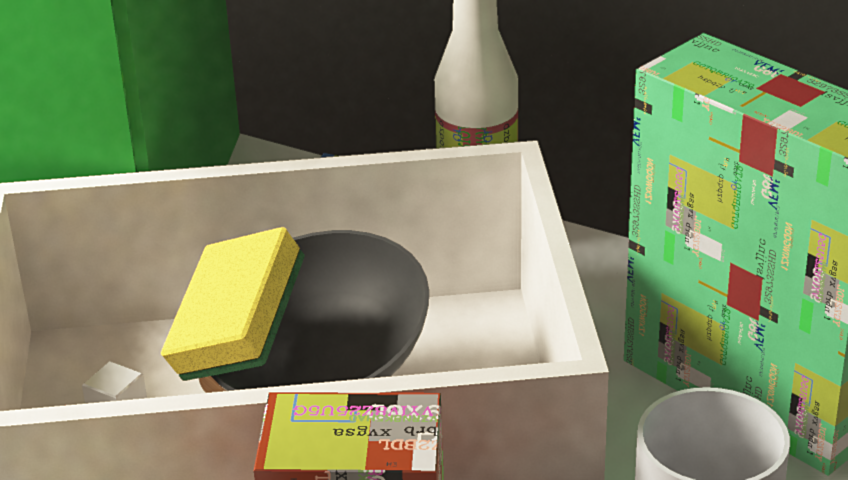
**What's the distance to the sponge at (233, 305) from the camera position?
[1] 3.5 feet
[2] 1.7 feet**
[1]

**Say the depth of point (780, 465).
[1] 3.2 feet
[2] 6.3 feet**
[1]

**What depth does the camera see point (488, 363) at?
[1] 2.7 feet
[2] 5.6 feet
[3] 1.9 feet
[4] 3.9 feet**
[4]

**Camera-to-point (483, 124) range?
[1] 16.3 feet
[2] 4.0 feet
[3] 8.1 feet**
[2]

